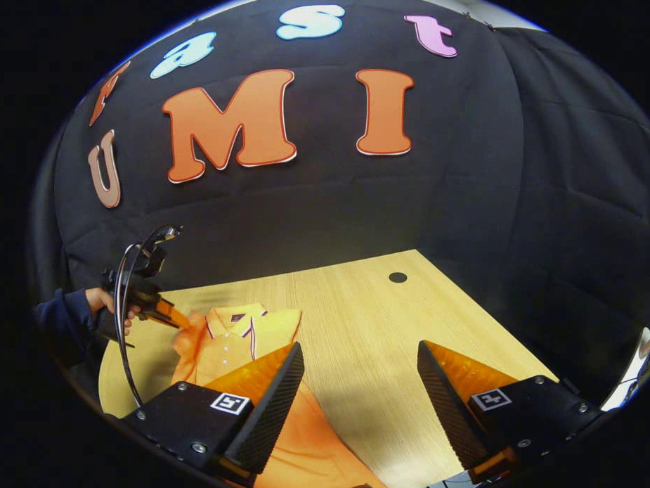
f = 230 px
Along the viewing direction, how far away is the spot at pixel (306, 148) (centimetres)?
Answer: about 50.5 centimetres
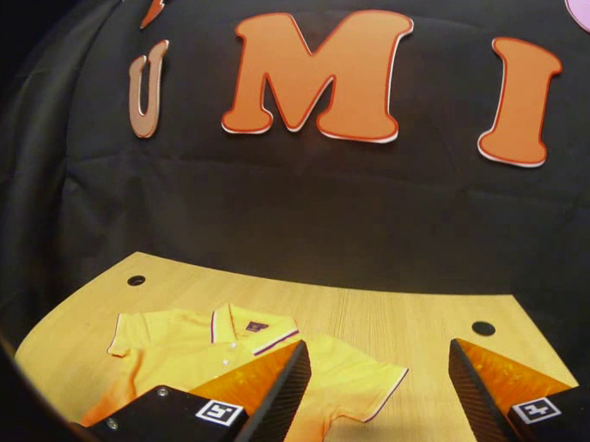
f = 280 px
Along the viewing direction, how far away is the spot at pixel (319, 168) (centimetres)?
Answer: about 51.6 centimetres
